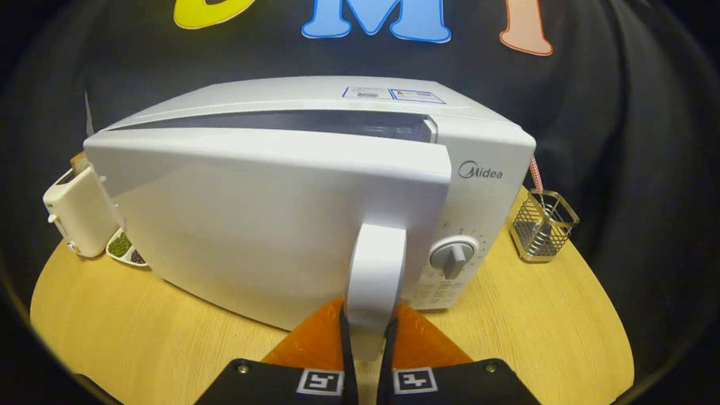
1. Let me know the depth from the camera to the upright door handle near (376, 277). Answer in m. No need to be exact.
0.10 metres.
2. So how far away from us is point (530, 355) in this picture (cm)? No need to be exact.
20 centimetres.
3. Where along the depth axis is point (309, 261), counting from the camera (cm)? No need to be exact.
13 centimetres.
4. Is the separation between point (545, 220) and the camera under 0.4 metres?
Yep.
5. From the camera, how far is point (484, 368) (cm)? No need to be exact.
6 centimetres.
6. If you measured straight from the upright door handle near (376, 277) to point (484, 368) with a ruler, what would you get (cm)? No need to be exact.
6 centimetres.
